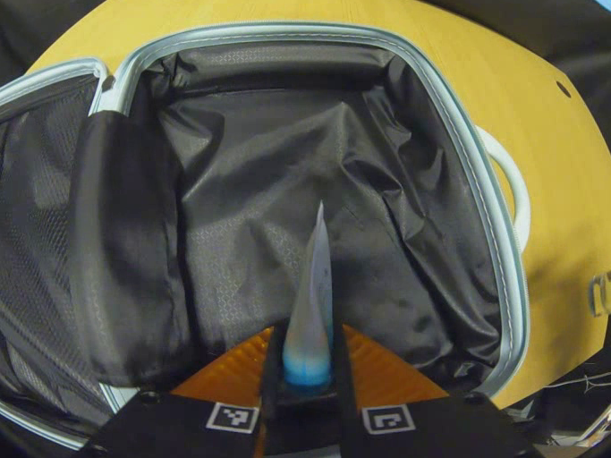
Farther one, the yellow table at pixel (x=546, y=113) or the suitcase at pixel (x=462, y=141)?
The yellow table is more distant.
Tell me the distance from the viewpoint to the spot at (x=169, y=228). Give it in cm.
15.4 centimeters from the camera.
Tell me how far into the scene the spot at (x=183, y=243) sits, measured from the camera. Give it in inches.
The camera is 6.9 inches from the spot at (x=183, y=243).
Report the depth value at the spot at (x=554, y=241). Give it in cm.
26.0 centimeters from the camera.
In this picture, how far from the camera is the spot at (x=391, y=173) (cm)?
About 20.6 centimeters.
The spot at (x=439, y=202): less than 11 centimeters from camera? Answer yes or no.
No
